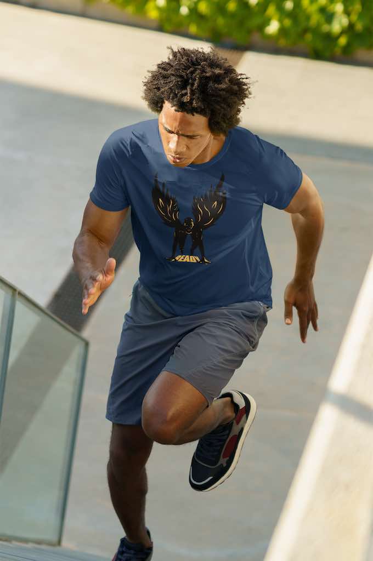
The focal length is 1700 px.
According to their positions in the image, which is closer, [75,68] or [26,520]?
[26,520]

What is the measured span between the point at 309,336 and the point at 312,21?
17.3 ft

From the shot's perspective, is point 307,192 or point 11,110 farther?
point 11,110

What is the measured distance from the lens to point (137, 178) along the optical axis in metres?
5.27

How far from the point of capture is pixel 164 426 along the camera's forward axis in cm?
514

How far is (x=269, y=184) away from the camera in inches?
209

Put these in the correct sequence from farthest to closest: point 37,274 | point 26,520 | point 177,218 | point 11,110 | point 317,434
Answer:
point 11,110 → point 37,274 → point 26,520 → point 177,218 → point 317,434

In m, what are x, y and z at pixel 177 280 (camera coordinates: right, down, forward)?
(-0.03, 0.00, 5.55)

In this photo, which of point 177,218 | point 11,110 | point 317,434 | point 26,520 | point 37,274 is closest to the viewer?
point 317,434

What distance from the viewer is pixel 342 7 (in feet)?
47.5

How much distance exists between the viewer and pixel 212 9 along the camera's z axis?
15.0 meters

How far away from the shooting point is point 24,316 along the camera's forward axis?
6266 mm

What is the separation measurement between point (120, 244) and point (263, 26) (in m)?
4.46

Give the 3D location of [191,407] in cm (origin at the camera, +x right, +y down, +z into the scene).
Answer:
(1, 40, 531)

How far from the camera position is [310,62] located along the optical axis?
593 inches

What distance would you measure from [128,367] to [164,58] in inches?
357

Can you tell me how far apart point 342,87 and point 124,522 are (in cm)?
894

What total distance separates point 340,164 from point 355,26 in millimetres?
2522

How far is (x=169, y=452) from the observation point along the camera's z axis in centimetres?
902

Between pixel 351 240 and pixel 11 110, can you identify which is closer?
pixel 351 240

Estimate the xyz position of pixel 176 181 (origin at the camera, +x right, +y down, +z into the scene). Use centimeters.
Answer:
(-3, -30, 521)

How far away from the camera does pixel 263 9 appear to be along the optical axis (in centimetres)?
1488

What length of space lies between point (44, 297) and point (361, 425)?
6.67 meters
